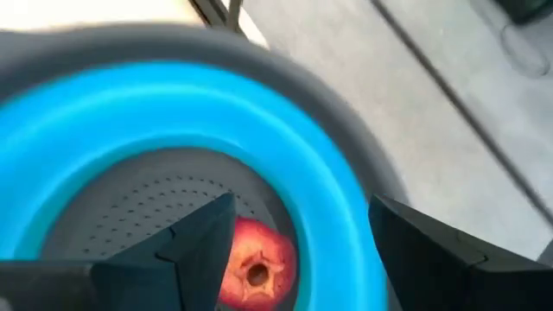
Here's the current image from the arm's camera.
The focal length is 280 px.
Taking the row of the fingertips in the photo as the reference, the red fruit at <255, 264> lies below it.
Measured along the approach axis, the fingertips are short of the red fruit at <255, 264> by 31 mm.
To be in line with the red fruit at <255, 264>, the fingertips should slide 23 mm to the left.
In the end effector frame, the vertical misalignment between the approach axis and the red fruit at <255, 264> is 57 mm down.
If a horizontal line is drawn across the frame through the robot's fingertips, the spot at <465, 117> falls above it.
